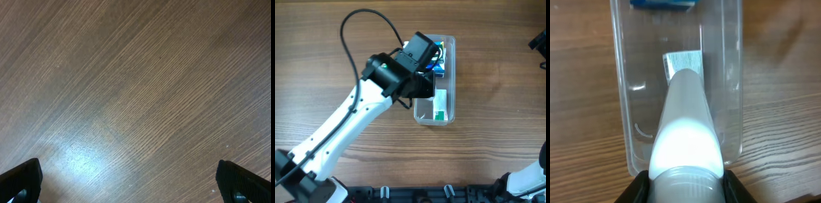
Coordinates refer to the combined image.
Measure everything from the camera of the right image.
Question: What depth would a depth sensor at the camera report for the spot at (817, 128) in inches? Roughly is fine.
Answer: 16 inches

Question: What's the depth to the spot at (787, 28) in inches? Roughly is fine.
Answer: 14 inches

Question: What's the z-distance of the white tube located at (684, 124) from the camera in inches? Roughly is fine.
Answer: 3 inches

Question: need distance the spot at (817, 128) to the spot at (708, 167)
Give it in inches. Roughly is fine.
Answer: 16 inches

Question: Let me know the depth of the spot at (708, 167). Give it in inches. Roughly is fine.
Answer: 3 inches

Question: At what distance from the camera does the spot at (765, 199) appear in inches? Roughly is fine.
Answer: 15 inches

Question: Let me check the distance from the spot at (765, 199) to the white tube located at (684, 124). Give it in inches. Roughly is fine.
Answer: 15 inches

